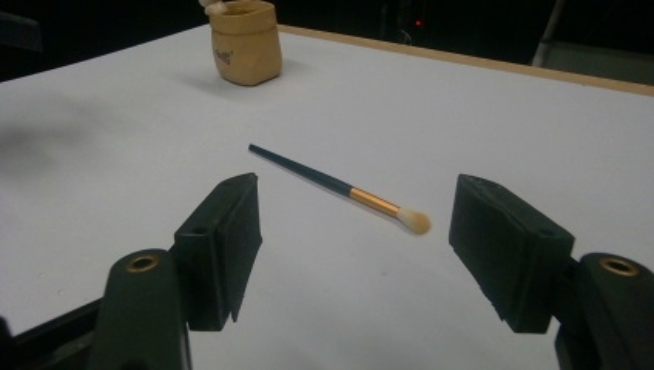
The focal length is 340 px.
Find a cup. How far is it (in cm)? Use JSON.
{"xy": [244, 22], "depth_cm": 34.5}
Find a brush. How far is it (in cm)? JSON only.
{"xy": [414, 219], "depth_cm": 20.3}
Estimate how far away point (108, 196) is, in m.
0.244
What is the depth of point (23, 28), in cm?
26.4
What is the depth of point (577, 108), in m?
0.311
